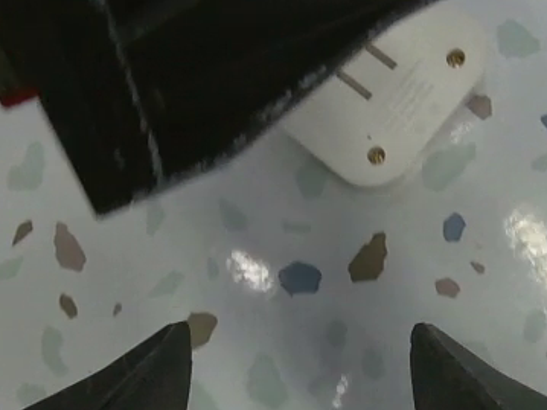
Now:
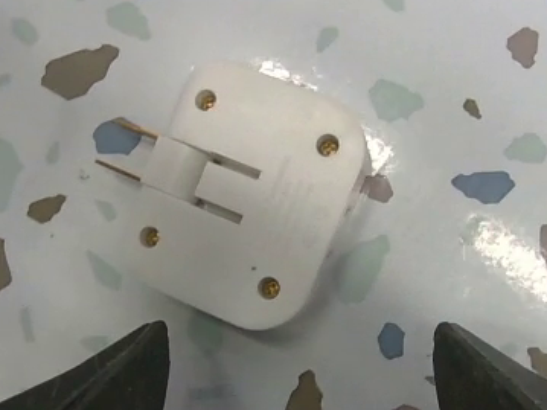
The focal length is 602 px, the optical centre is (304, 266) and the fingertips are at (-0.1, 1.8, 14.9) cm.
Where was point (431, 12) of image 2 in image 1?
out of view
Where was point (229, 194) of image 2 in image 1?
[367, 75]
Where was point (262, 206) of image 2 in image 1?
[390, 91]
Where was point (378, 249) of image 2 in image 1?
[466, 154]
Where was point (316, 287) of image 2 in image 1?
[410, 167]
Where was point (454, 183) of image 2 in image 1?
[543, 120]
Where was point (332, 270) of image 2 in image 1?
[426, 159]
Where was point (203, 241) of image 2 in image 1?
[336, 105]
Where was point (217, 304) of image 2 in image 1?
[331, 156]
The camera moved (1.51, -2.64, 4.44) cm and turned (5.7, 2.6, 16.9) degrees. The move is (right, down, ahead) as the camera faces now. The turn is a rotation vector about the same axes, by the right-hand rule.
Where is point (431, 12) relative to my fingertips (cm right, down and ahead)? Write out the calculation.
Match in image 1: out of view, so can't triangulate
Estimated depth: about 16.8 cm
Right of the camera = (x - centre x) * depth / focal length = (431 - 304) * 16.8 / 602 = 3.5 cm
Down from the camera = (y - centre y) * depth / focal length = (12 - 266) * 16.8 / 602 = -7.1 cm
Offset = (right, down, depth) - fingertips = (3.5, -7.1, 16.8) - (-0.1, 1.8, 14.9) = (3.6, -8.9, 1.9) cm
Between the fingers? no
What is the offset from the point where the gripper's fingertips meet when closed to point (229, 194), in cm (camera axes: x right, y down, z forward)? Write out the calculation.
Match in image 1: (367, 75)
Lens distortion: small
With the camera's turn undone = (367, 75) rotated by (-5.7, -2.6, -16.9) degrees = (291, 133)
Shift in x = 291 - 229 = 62 px
Pixels from centre = 291 - 304 = -13 px
Depth = (focal length * move right - pixels from centre * move ahead) / shift = (602 * 1.51 - (-13) * 4.44) / 62 = (909.02 - (-57.72)) / 62 = 966.74 / 62 = 15.6 cm
Right of the camera = (x - centre x) * depth / focal length = (229 - 304) * 15.6 / 602 = -1.9 cm
Down from the camera = (y - centre y) * depth / focal length = (194 - 266) * 15.6 / 602 = -1.9 cm
Offset = (right, down, depth) - fingertips = (-1.9, -1.9, 15.6) - (-0.1, 1.8, 14.9) = (-1.8, -3.7, 0.7) cm
Between the fingers? no
